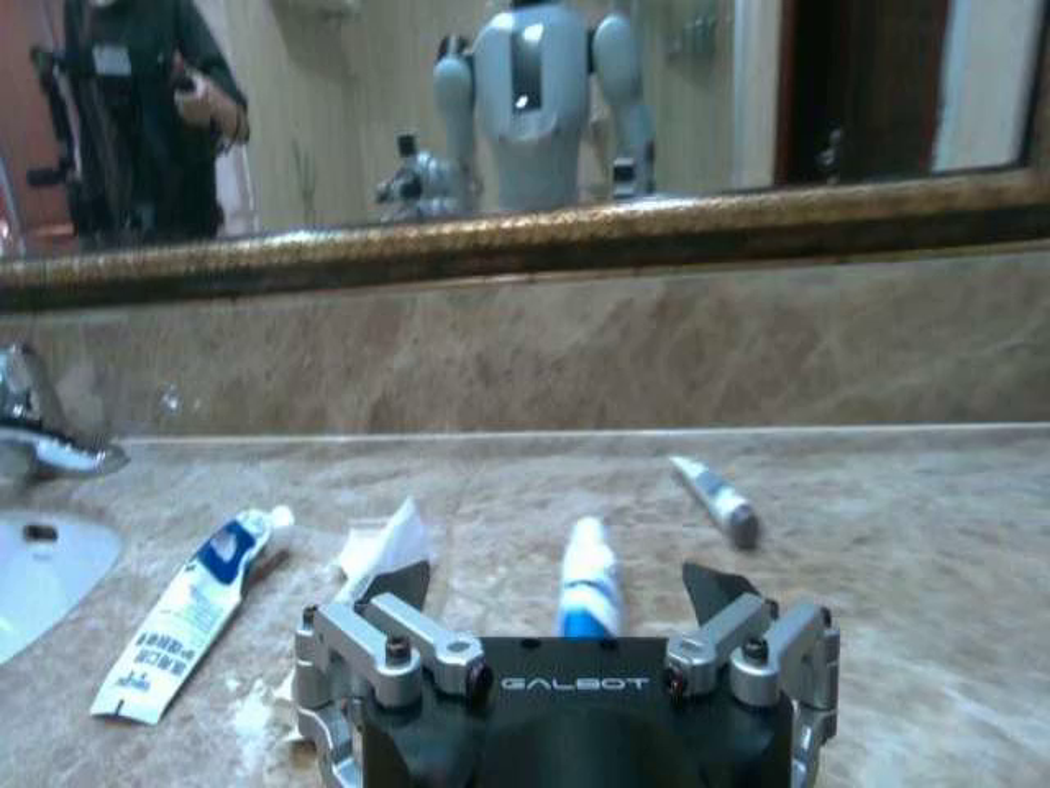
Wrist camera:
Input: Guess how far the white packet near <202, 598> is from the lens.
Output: 0.358 m.
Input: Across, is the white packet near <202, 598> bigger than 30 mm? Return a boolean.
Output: True
